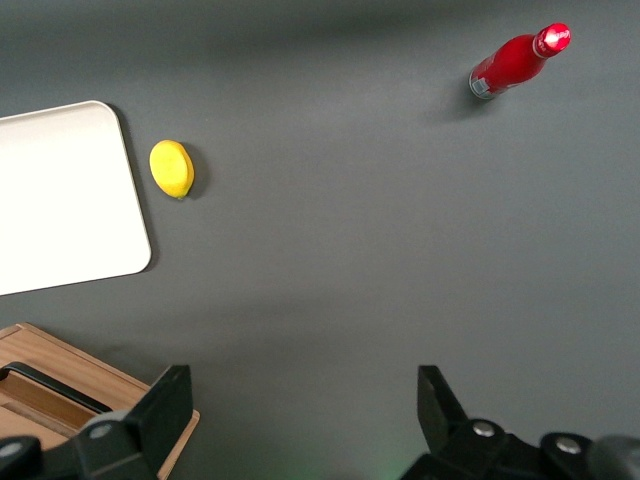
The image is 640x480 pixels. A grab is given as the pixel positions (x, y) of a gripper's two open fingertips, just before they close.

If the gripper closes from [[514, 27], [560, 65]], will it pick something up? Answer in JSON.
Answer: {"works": true}

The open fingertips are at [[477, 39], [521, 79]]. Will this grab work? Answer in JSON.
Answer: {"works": false, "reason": "slips"}

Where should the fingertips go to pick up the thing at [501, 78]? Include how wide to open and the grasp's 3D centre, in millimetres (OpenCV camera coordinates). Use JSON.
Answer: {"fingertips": [[506, 28], [561, 72]], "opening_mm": 84, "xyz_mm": [244, -221, 445]}

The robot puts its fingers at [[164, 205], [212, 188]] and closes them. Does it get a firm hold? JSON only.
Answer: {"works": false, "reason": "slips"}

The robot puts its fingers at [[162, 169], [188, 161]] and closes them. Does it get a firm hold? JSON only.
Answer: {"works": false, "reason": "too_narrow"}

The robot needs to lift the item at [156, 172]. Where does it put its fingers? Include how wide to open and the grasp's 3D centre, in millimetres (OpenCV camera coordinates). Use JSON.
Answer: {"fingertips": [[147, 170], [202, 191]], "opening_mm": 89, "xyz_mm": [-229, -91, 588]}

